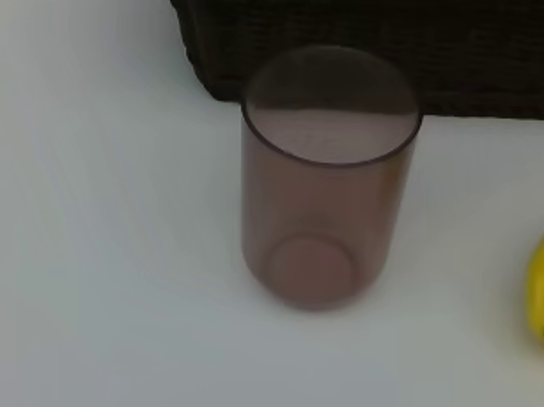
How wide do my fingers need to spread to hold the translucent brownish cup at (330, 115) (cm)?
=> Probably around 6.1 cm.
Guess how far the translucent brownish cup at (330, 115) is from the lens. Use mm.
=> 398 mm.
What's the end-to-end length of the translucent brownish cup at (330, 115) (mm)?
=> Estimated 108 mm.
